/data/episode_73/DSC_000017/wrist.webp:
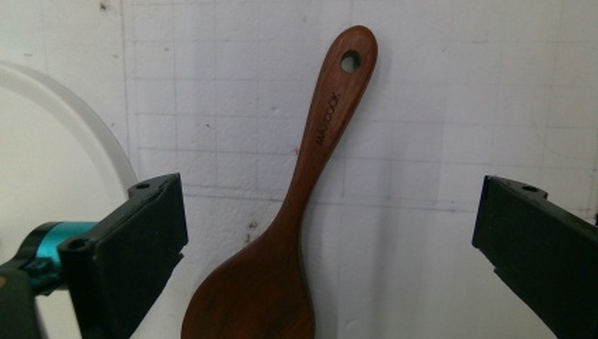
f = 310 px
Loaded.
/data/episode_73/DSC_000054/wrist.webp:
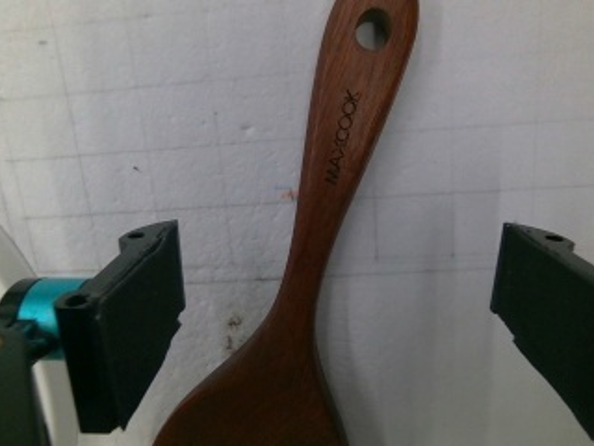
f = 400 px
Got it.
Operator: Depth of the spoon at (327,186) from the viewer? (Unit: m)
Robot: Approx. 0.114 meters.
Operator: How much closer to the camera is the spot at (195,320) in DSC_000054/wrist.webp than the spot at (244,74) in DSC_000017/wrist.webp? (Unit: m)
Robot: 0.022 meters.
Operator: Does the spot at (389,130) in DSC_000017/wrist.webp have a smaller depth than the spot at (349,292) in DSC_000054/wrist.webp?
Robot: No.
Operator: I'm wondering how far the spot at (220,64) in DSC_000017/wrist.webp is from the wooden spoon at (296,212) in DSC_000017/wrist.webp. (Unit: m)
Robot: Approx. 0.089 meters.
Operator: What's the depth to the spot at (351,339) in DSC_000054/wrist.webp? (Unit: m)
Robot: Approx. 0.138 meters.
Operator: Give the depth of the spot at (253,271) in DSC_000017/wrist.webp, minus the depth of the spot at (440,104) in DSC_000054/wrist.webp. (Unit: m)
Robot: 0.045 meters.
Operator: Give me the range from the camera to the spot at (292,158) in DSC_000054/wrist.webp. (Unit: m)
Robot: Approx. 0.126 meters.
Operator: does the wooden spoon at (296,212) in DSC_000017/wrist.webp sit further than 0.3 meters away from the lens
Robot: No.
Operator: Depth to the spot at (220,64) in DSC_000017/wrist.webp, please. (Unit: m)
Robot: Approx. 0.164 meters.
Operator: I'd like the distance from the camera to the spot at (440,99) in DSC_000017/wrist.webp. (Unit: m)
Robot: Approx. 0.152 meters.
